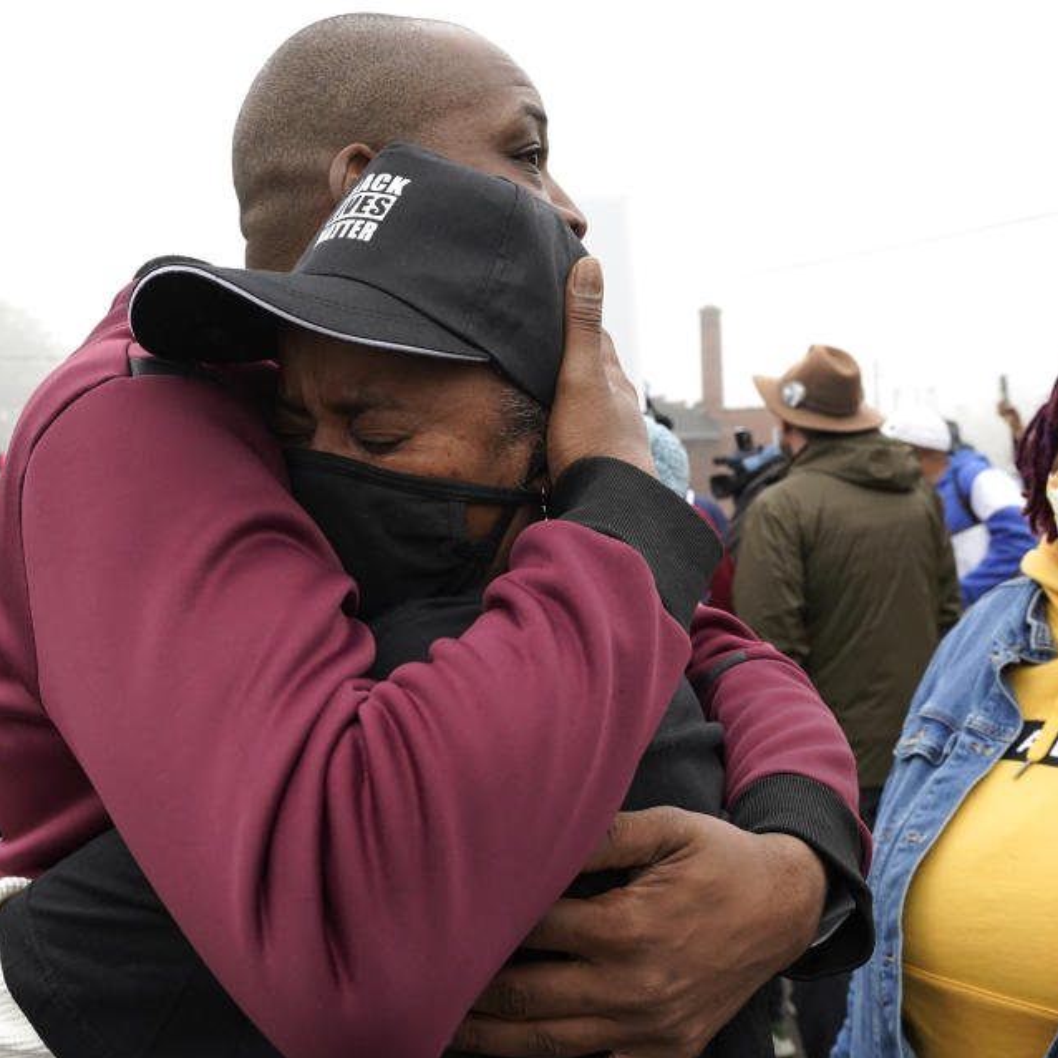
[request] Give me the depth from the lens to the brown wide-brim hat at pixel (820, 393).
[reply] 3.546m
